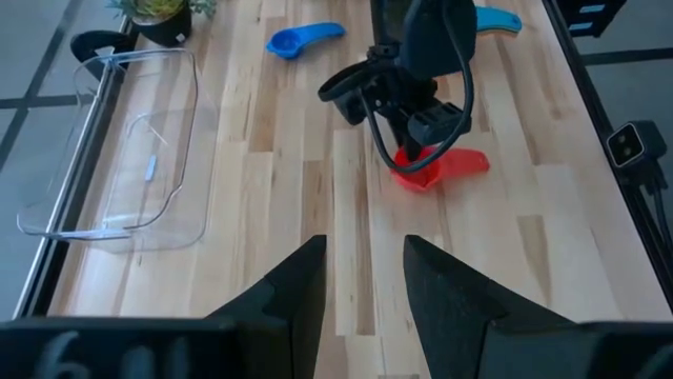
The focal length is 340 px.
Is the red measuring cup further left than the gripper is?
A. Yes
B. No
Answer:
B
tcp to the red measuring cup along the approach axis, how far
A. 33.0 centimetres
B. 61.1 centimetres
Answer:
A
